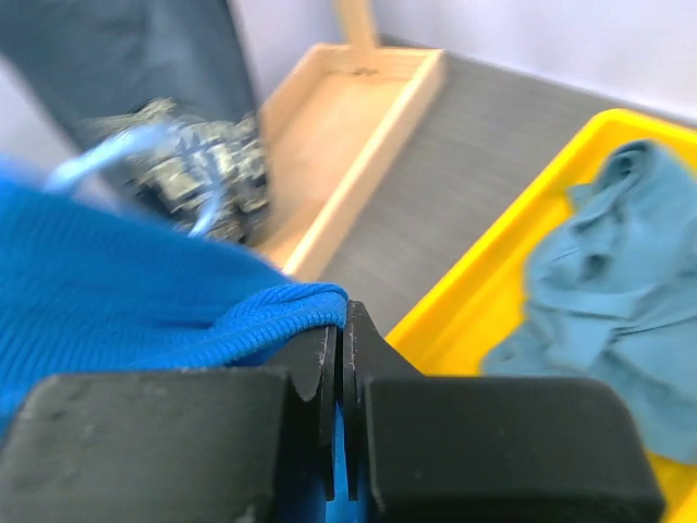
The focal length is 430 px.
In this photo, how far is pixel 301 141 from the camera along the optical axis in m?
0.685

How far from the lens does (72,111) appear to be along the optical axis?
0.370 m

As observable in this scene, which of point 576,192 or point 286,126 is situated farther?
point 286,126

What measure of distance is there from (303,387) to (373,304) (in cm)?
42.2

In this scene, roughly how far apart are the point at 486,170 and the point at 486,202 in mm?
52

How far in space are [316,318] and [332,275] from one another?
1.367 feet

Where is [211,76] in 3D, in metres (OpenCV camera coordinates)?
(-0.119, -0.158, 0.363)

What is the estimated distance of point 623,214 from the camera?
40.0 centimetres

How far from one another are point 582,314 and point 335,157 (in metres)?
0.407

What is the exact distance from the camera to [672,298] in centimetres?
37.1

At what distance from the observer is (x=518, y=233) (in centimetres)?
45.6

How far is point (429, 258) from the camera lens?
50.4 cm

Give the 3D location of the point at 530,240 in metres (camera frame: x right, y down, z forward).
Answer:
(0.200, -0.023, 0.470)

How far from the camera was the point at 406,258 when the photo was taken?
0.514 metres

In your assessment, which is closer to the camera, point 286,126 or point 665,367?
point 665,367

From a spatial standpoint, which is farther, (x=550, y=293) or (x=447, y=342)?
(x=447, y=342)

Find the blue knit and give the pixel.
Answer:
(289, 312)

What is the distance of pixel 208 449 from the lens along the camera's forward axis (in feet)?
0.102
